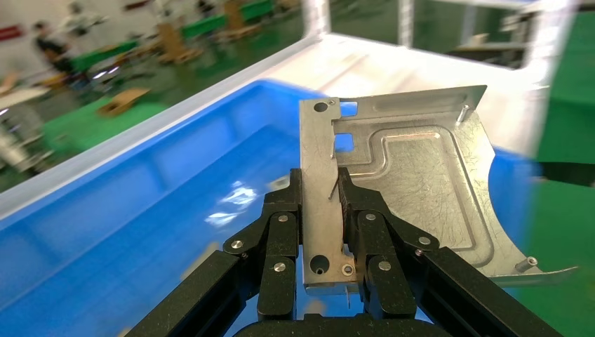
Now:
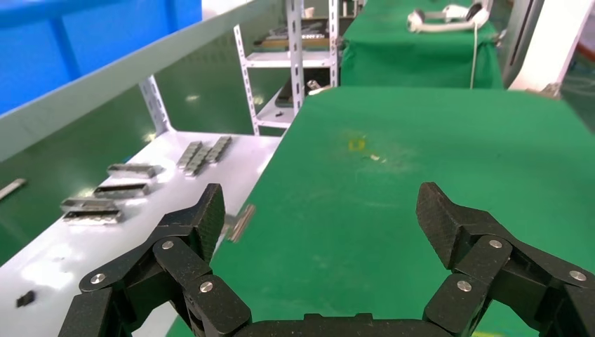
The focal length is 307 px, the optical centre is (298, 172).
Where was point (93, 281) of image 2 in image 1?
on the gripper
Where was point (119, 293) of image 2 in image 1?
on the gripper
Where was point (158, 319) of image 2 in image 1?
out of view
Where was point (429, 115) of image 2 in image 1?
out of view
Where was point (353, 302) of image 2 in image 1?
out of view
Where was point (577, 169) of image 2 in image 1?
out of view
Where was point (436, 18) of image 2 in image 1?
out of view
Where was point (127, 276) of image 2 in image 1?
on the gripper
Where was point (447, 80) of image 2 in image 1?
out of view
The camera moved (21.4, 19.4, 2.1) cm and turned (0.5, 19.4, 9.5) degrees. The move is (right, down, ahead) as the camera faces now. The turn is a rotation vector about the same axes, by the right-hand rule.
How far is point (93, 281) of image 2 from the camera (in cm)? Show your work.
Match in image 1: it moves with the camera, so can't triangulate
Estimated depth ≈ 9.1 cm
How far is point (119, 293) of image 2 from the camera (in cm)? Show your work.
Match in image 1: it moves with the camera, so can't triangulate
Estimated depth ≈ 9.2 cm
